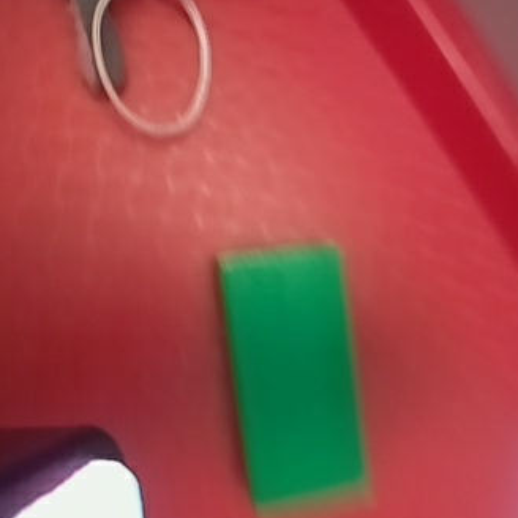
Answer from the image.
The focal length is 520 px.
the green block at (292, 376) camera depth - 5.6 inches
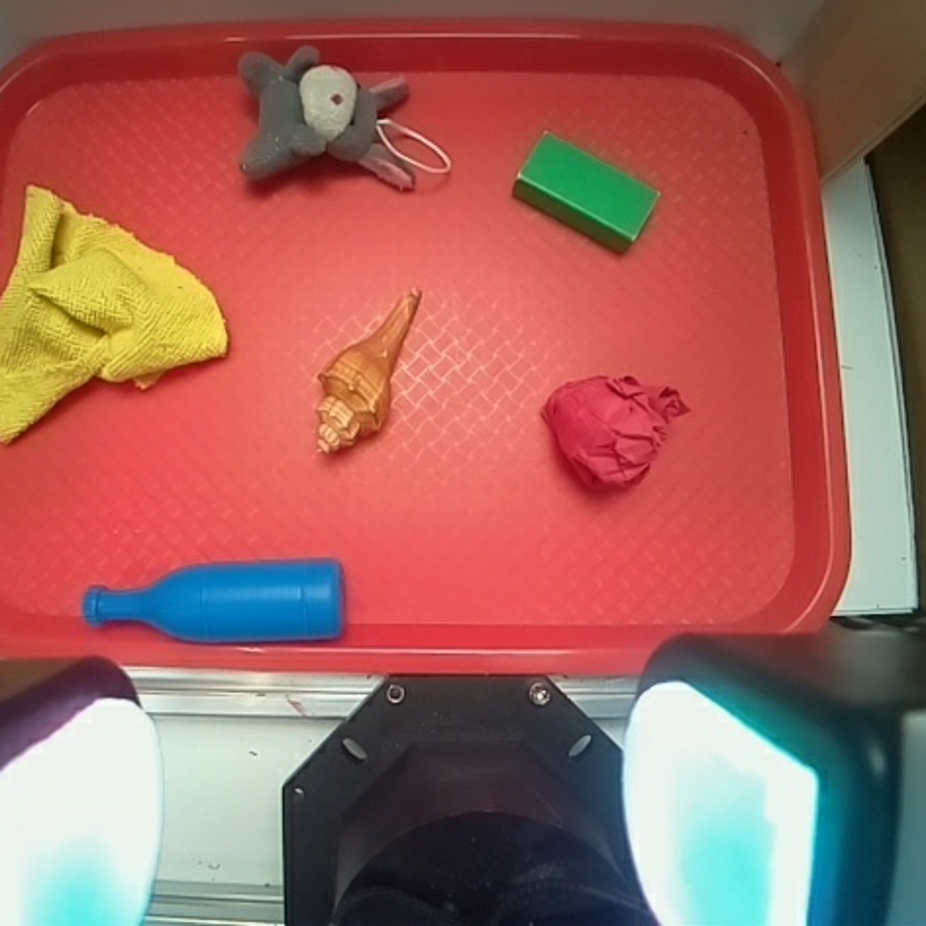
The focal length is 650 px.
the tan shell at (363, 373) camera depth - 11.6 inches
